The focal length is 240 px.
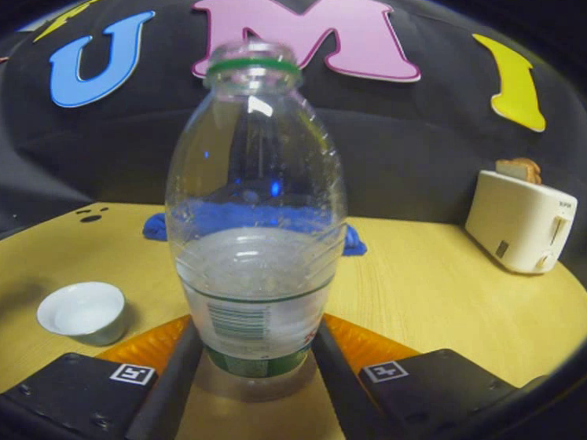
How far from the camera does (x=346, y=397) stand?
0.199ft

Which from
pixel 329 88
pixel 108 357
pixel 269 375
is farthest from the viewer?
pixel 329 88

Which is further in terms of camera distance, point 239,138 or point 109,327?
point 109,327

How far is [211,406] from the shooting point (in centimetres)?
9.6

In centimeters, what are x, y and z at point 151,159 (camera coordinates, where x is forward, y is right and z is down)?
(45.6, -31.6, -16.9)

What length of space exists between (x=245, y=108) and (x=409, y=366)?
0.12 meters

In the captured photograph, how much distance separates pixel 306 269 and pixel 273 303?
0.02 metres

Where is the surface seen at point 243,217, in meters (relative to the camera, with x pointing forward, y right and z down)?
(0.071, -0.015, -0.001)

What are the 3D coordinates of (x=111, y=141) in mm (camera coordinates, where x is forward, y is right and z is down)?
(421, -429, -238)

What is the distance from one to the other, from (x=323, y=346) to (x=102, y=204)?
69.2cm

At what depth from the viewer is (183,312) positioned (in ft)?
0.63

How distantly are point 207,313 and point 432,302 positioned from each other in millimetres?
255

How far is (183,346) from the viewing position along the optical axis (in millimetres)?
88

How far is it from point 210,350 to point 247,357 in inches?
0.91

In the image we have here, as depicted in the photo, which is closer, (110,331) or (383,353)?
(383,353)

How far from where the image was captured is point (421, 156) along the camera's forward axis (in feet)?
1.32

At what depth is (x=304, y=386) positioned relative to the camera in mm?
123

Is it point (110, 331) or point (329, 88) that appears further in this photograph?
point (329, 88)

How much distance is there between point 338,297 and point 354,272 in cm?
6.0

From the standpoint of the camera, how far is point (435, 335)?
17.2cm

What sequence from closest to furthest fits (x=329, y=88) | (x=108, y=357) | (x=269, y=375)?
(x=108, y=357) < (x=269, y=375) < (x=329, y=88)

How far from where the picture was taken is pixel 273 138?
67 millimetres

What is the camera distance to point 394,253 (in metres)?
0.34
